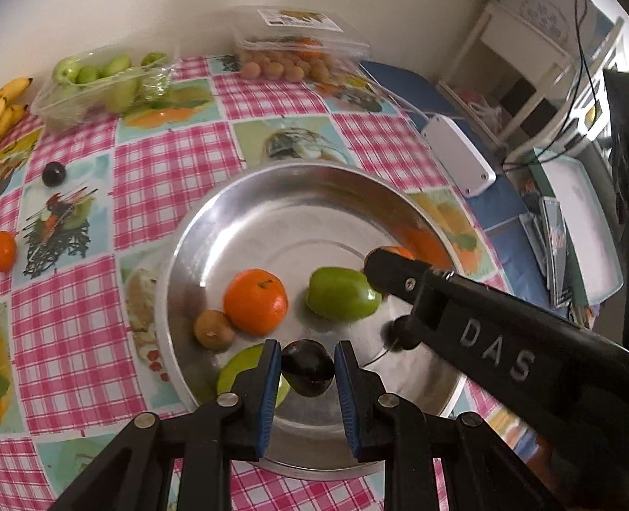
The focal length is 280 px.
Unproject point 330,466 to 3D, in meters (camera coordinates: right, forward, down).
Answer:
(0.011, 0.129, 0.125)

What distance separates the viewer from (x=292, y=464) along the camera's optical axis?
12.3 cm

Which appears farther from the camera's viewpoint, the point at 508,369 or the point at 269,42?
the point at 269,42

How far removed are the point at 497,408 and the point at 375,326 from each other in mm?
170

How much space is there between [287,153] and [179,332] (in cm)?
19.5

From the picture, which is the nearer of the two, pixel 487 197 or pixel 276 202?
pixel 276 202

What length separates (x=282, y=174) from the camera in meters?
0.21

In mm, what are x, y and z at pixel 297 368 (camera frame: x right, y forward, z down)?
(-8, 117, 51)

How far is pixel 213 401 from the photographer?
0.244ft

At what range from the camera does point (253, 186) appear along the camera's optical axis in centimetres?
20.3

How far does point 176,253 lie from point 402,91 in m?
0.46

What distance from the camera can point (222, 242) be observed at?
7.78 inches

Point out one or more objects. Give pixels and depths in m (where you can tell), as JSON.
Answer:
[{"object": "desk", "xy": [165, 174], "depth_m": 0.216}, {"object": "green fruit", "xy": [340, 293], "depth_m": 0.178}, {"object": "brown fruit", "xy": [213, 329], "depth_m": 0.155}, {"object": "loose dark plum", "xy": [54, 174]}, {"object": "large mandarin", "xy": [255, 301], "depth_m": 0.157}, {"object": "loose mandarin", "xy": [2, 251]}]

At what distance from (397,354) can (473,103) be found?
56.6 centimetres

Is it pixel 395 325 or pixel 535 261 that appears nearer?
pixel 395 325

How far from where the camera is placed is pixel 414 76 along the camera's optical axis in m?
0.48

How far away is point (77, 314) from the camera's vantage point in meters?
0.15

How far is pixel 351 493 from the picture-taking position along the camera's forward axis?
0.14 metres
